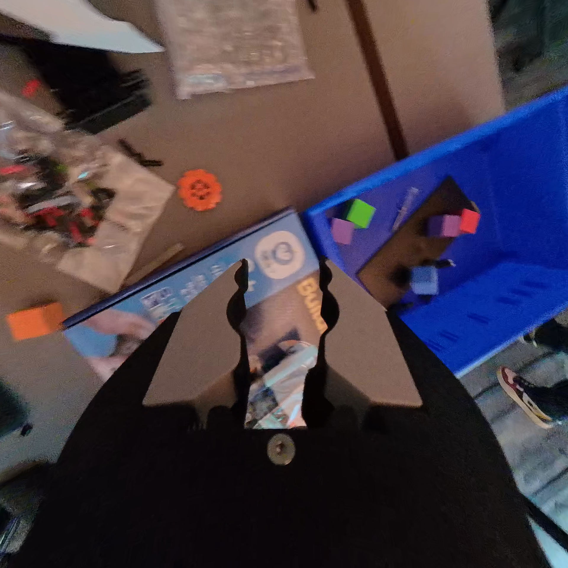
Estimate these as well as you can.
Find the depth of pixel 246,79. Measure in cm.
around 22.0 cm
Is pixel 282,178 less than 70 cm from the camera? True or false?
true
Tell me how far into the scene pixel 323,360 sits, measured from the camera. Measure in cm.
around 7.3 cm
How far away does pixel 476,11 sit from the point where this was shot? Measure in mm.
around 286 mm
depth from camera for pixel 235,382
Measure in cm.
around 7.1 cm
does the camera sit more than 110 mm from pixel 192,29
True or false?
true
